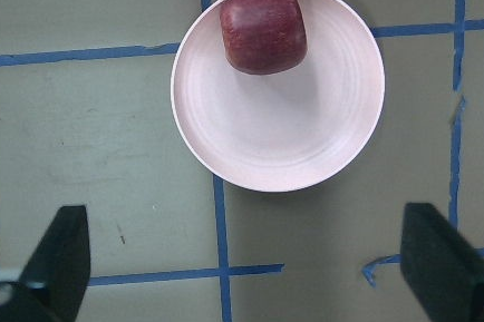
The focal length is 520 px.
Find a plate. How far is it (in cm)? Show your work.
Pixel: (280, 132)
Endpoints: (171, 86), (384, 86)
Size in pixels = 384 − 171 = 213 px
Real size ≈ 19.5 cm
Distance from the camera = focal length × real size / size in pixels = 520 × 19.5 / 213 = 47.6 cm
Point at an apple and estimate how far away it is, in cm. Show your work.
Pixel: (260, 18)
Endpoints: (223, 37), (302, 23)
Size in pixels = √((302 − 223)² + (37 − 23)²) = 80 px
Real size ≈ 6.4 cm
Distance from the camera = focal length × real size / size in pixels = 520 × 6.4 / 80 = 41.6 cm
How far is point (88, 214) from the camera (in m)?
0.527
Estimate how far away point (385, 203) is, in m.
0.529
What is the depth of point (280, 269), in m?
0.543
